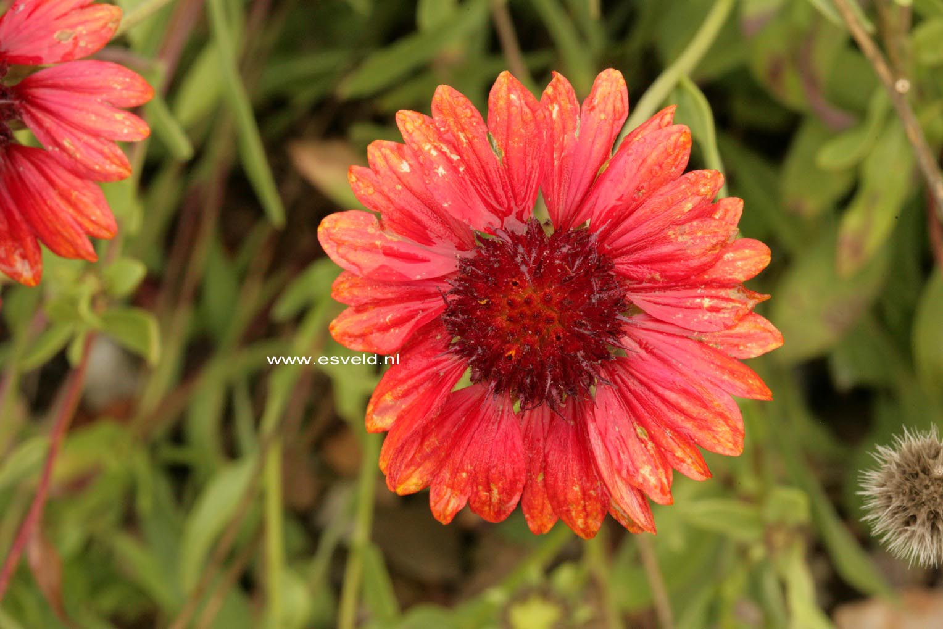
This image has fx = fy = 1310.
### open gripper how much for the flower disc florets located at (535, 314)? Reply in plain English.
My estimate is 2.8 centimeters.

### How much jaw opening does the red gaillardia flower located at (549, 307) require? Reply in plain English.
Probably around 6.5 centimeters.

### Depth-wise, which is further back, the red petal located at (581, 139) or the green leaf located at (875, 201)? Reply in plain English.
The green leaf, by depth.

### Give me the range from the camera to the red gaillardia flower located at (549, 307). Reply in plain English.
Approximately 20.9 centimeters.

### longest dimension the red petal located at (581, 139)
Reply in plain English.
Looks like 2.4 centimeters.

